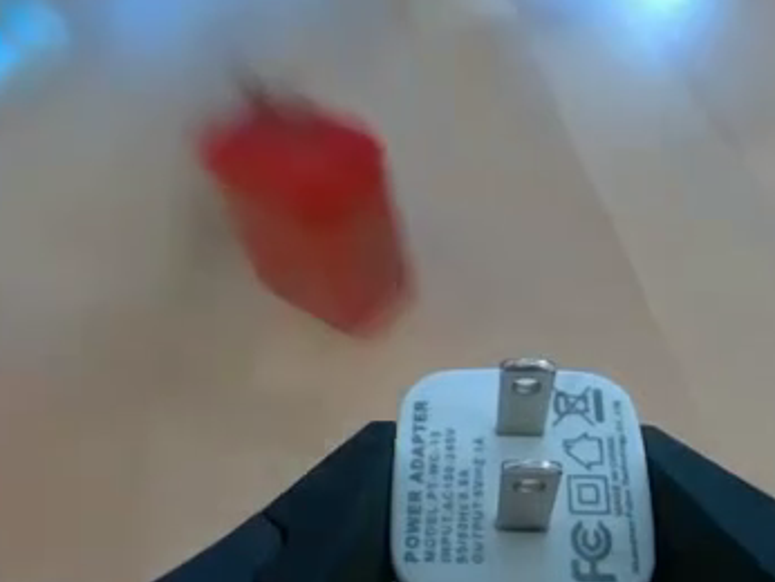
<question>If the rule is 'grab the white plug at 518,507 unless it is closer to the camera than the red plug at 310,220', should the white plug at 518,507 be grabbed?</question>
<answer>No.</answer>
<question>After exchanging the two side halves of this picture, would the right half contain the white plug at 518,507?</question>
<answer>No.</answer>
<question>Poking the white plug at 518,507 so it drifts away from the red plug at 310,220: left or right side, as the camera sees it?</question>
<answer>Left.</answer>
<question>If this scene were split into depth-ordered layers for compositing, would the layer for the red plug at 310,220 sit above the layer for the white plug at 518,507?</question>
<answer>No.</answer>
